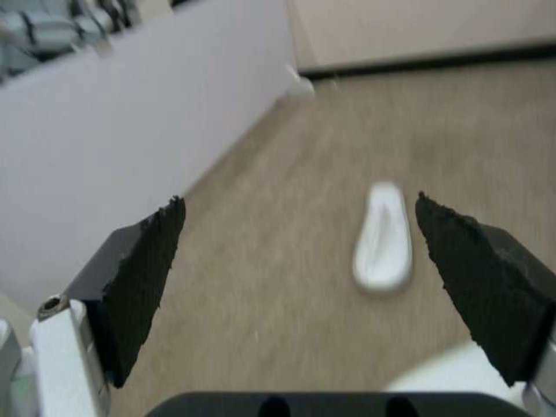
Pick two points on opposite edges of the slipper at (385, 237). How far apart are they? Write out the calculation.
True size ≈ 10.2 cm
Edge pixels: (358, 237), (410, 237)
Size in pixels = 410 - 358 = 52 px
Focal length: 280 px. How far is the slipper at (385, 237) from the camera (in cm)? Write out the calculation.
Depth = focal length × true size / size in pixels = 280 × 10.2 / 52 = 54.9 cm
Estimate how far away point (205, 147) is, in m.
1.02
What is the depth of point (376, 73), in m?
1.24
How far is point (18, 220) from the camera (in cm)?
63.3
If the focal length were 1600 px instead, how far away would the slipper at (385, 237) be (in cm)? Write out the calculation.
Depth = focal length × true size / size in pixels = 1600 × 10.2 / 52 = 313.8 cm
